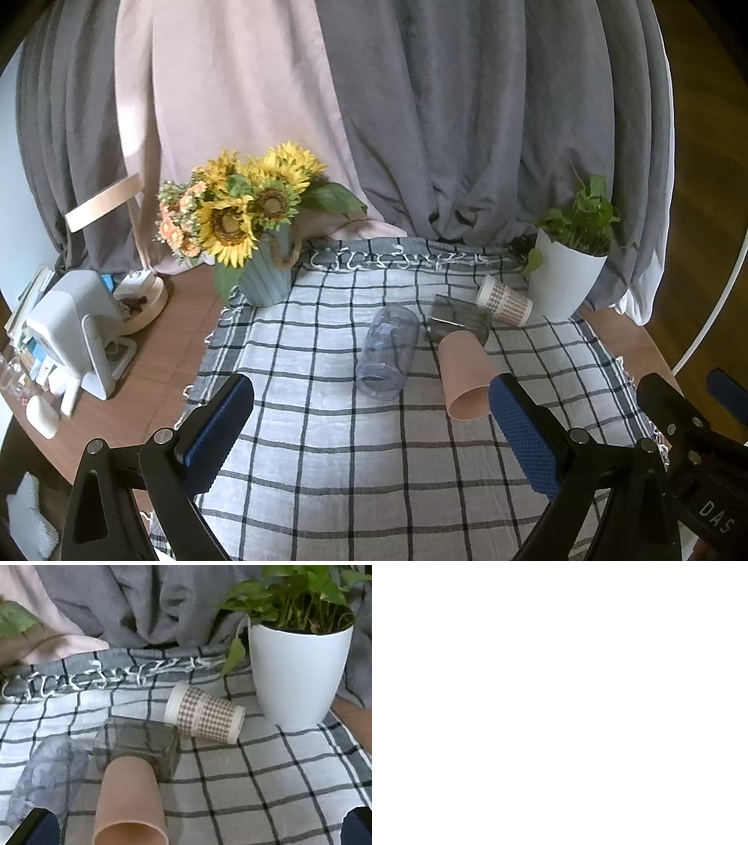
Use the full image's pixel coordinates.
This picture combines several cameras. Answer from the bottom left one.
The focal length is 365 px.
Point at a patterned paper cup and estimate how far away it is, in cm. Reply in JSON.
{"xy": [204, 711], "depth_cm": 46.1}
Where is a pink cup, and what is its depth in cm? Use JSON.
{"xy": [130, 812], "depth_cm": 32.2}
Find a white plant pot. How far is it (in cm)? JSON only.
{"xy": [299, 675], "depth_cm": 43.7}
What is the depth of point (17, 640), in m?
0.593
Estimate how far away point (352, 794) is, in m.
0.397
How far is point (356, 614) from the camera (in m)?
0.508
